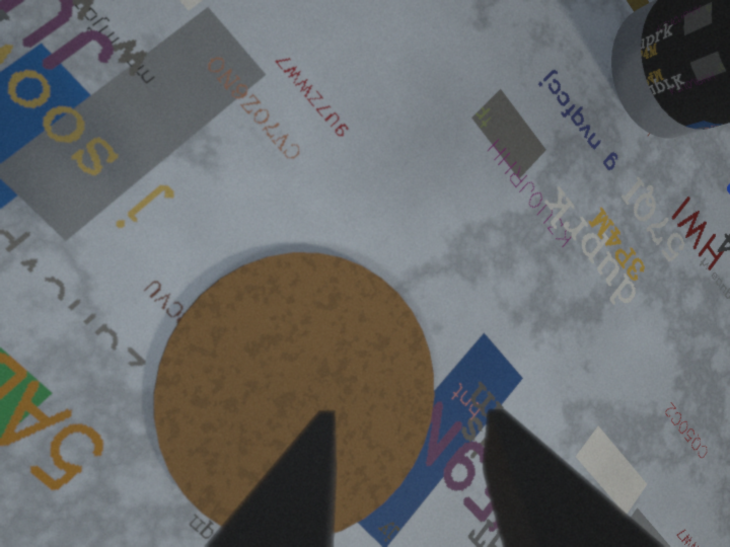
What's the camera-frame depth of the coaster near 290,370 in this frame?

It's about 18.5 cm away.

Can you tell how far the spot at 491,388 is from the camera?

About 21.6 cm.

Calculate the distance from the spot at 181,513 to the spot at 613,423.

Somewhere around 16.3 cm.

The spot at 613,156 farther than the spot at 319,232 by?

Estimated 4.5 cm.

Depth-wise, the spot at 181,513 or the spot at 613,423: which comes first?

The spot at 181,513 is nearer.

